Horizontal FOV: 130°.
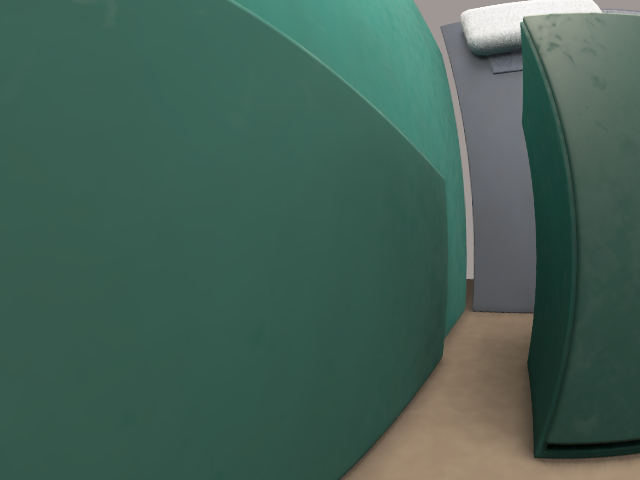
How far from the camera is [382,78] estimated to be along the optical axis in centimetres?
51.4

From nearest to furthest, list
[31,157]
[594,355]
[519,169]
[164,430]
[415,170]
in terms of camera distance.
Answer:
[31,157] < [164,430] < [594,355] < [415,170] < [519,169]

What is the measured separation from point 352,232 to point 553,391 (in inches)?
14.81

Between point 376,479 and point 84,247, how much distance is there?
0.430 meters

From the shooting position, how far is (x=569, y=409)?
0.731 ft

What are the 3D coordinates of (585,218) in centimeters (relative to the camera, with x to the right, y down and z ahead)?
(33.3, -2.7, 24.0)

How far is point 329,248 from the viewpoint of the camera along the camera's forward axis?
0.271m

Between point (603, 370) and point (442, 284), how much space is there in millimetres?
480

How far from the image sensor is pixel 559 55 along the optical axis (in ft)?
0.781

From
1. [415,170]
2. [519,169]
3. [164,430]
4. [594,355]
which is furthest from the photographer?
[519,169]

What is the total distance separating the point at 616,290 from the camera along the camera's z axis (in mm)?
206

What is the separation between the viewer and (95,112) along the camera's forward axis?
0.342 ft

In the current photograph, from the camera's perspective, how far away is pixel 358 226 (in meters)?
0.318

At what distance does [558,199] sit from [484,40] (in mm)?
1448

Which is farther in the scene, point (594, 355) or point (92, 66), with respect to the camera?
point (594, 355)

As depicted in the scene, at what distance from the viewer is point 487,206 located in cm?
129.3

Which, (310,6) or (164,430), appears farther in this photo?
(310,6)

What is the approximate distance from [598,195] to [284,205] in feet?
1.250

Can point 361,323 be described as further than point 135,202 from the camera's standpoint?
Yes

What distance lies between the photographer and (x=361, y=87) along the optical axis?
0.431 meters

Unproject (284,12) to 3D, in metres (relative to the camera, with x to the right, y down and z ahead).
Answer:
(-0.046, -0.293, 0.277)

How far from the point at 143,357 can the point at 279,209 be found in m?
0.145

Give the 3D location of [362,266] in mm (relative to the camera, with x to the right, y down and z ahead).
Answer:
(49, 31, 323)
